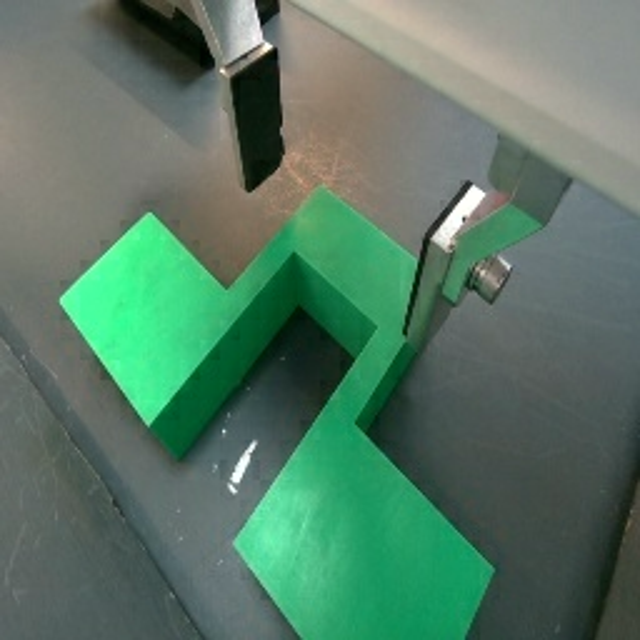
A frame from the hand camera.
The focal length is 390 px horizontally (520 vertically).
Prompt: From the viewpoint of this shot, is the point at (276, 201) under 16 inches away? Write 1 for yes and 0 for no.
Response: 1

Prompt: What is the depth value of the point at (553, 566)?
Response: 5.2 inches

Prompt: Estimate the depth separation of the point at (198, 93) relative to the point at (521, 428).
Response: 3.7 inches

Prompt: Find the depth of the point at (36, 548).
Response: 4.6 inches

Prompt: what is distance of the point at (61, 186) to the camera
Response: 8.6 inches

